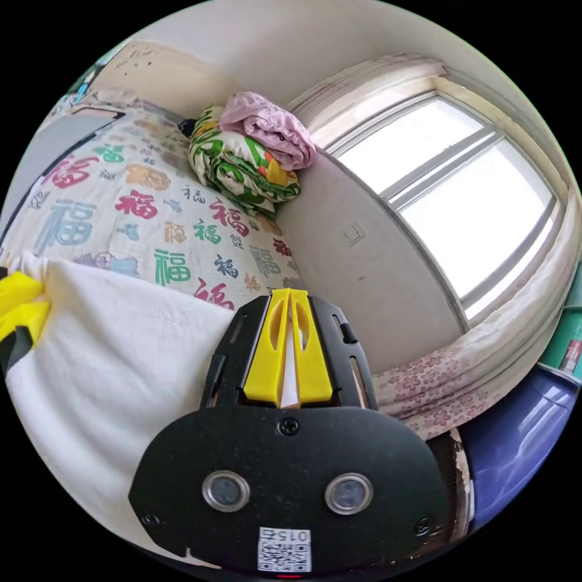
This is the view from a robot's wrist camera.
Can you tell how far pixel (250, 195) is from the camera? No need to be exact. Spell it out.
Answer: Five feet.
distance camera pixel (254, 184)
No need to be exact. Spell it out.
Answer: Five feet.
does pixel (206, 174) sit further than 3 feet away from the lens
Write 1 for yes and 0 for no.
Answer: 1
What depth does the camera see pixel (236, 183) at? No need to be exact. Spell it out.
Answer: Four feet.
How far is pixel (257, 171) from me, looking through this camera? No need to be exact. Spell it out.
Answer: Four feet.
What's the camera's distance to pixel (269, 145)? No need to be exact. Spell it out.
Answer: Four feet.
Range to pixel (259, 176)? No need to be exact. Spell it out.
Answer: Four feet.
